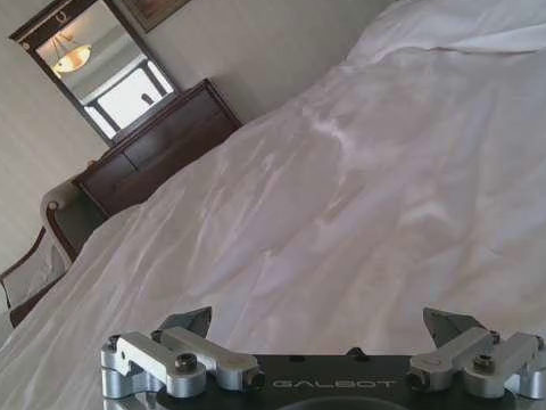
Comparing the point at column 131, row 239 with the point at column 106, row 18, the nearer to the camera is the point at column 131, row 239.
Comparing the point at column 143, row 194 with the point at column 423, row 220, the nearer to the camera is the point at column 423, row 220.
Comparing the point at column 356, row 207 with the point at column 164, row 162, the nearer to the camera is the point at column 356, row 207.
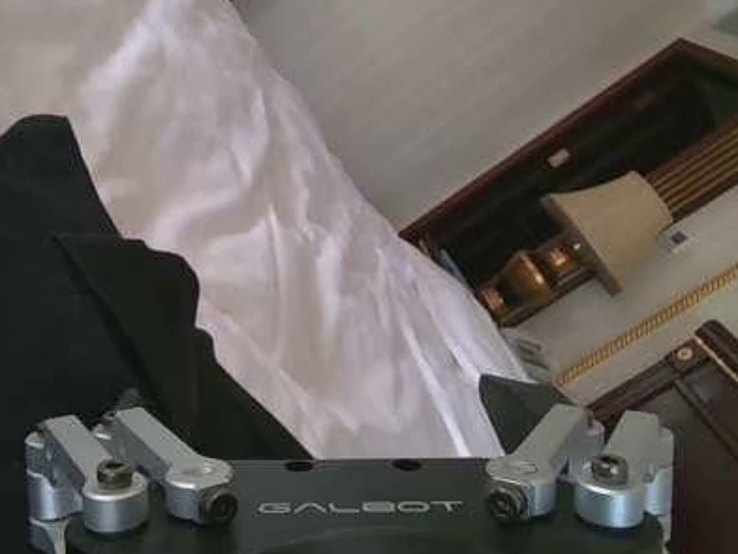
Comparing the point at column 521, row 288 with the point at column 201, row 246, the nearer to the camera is the point at column 201, row 246.
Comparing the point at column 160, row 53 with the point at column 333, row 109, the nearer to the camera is the point at column 160, row 53.
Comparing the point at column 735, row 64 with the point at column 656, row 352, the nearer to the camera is the point at column 656, row 352.
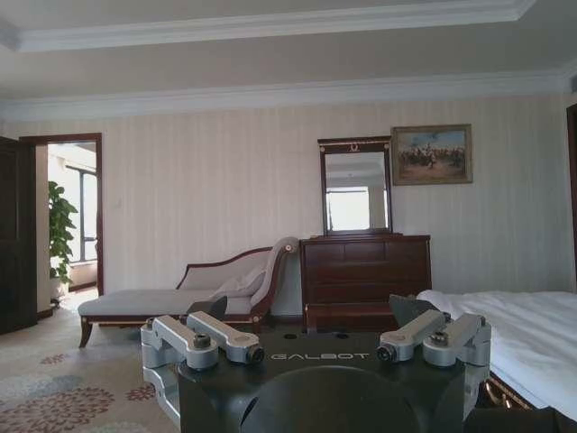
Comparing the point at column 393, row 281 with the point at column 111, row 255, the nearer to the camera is the point at column 393, row 281.
